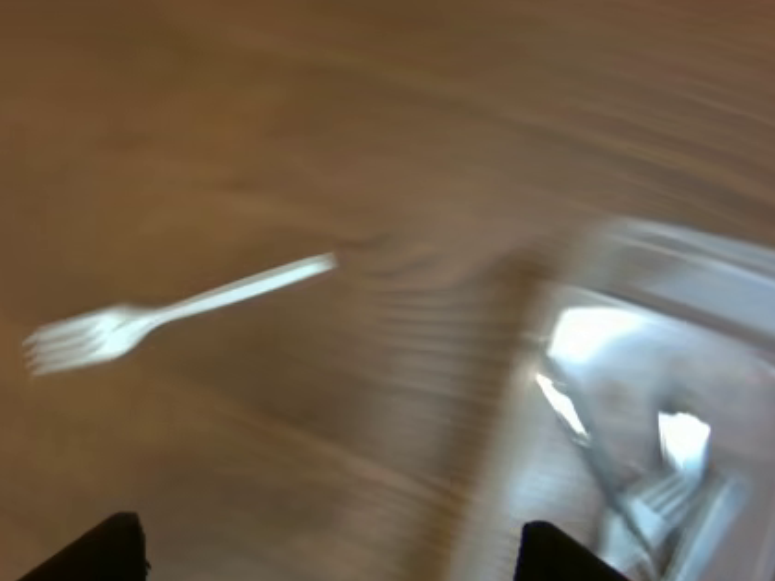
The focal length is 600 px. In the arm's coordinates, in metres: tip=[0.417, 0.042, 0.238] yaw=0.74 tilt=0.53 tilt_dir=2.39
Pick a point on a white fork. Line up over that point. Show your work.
White fork: pixel (83, 340)
Where the gripper would land: (351, 422)
Error right in the picture ≈ -0.157 m
Error up in the picture ≈ 0.045 m
Picture right, in the arm's axes = (cos(yaw), sin(yaw)) = (cos(0.74), sin(0.74)) = (0.738, 0.674)
Picture up, in the arm's axes = (-sin(yaw), cos(yaw)) = (-0.674, 0.738)
Move = error right × picture right + error up × picture up = -0.157 × (0.738, 0.674) + 0.045 × (-0.674, 0.738) = (-0.146, -0.073) m
Target = tip + move = (0.417, 0.042) + (-0.146, -0.073) = (0.271, -0.031) m
Distance to move = √((-0.146)² + (-0.073)²) = 0.163 m
Lined up before the move (within 0.02 m)? 0.163 ≥ 0.02, so no
